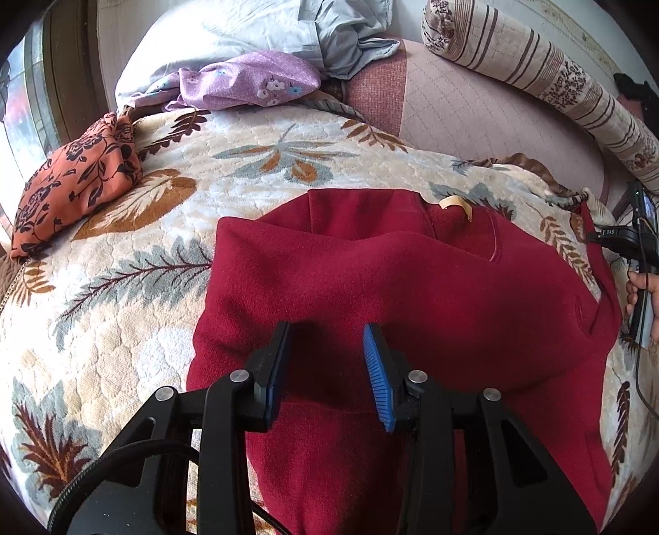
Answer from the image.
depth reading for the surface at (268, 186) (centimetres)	25
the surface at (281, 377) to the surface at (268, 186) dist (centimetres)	21
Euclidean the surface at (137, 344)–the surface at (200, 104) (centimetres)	33
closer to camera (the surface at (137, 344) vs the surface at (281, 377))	surface at (281, 377)
